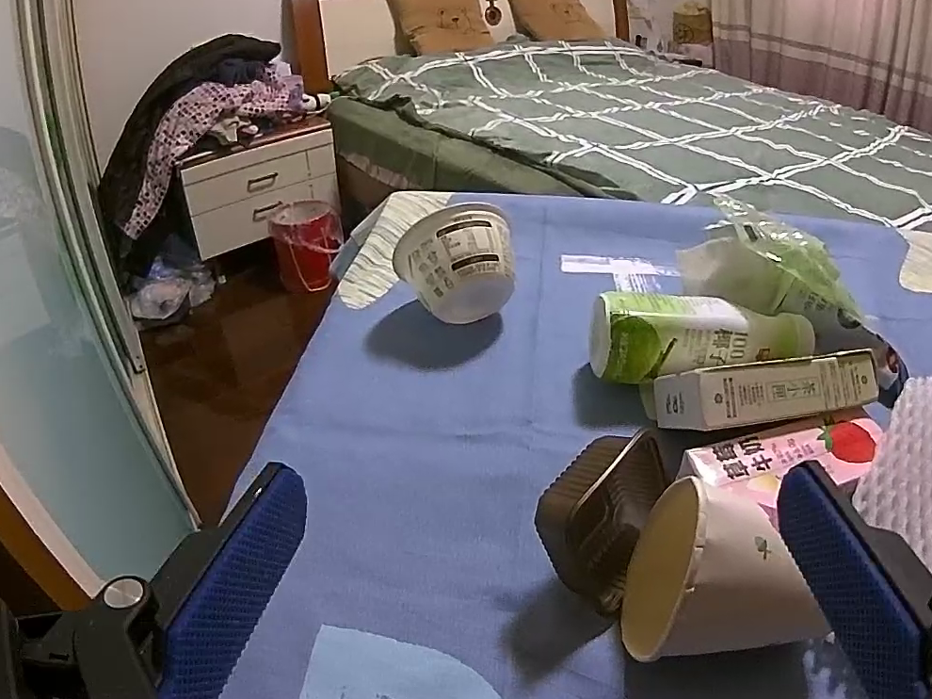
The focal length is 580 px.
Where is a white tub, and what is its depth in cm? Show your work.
Location: (456, 262)
Opposite edges: (447, 205), (461, 324)
Size in pixels = sqrt((461 - 447)^2 + (324 - 205)^2) = 120 px
Real size ≈ 8.5 cm
Distance from the camera = focal length * real size / size in pixels = 580 * 8.5 / 120 = 41.1 cm
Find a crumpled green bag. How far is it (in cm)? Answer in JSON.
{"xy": [765, 256], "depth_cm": 37.9}
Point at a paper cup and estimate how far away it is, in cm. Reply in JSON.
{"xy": [714, 582], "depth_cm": 18.3}
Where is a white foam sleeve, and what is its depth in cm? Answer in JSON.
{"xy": [928, 474], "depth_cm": 22.1}
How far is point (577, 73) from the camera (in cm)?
230.2
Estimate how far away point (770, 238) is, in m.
0.382
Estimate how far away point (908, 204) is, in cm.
118.4
